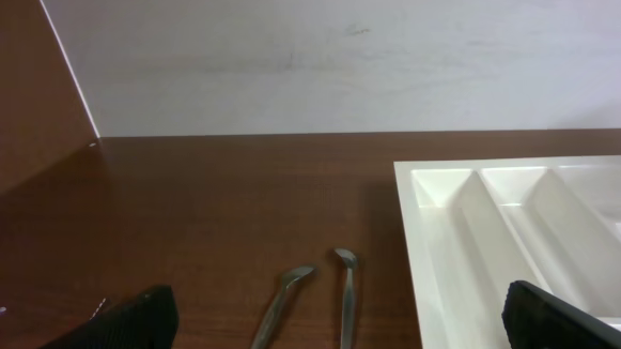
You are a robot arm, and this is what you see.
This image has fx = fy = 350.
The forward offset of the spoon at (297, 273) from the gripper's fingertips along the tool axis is 19 centimeters.
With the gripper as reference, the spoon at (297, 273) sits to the left.
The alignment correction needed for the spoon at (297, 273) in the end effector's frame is 4 centimeters to the left and 16 centimeters down.
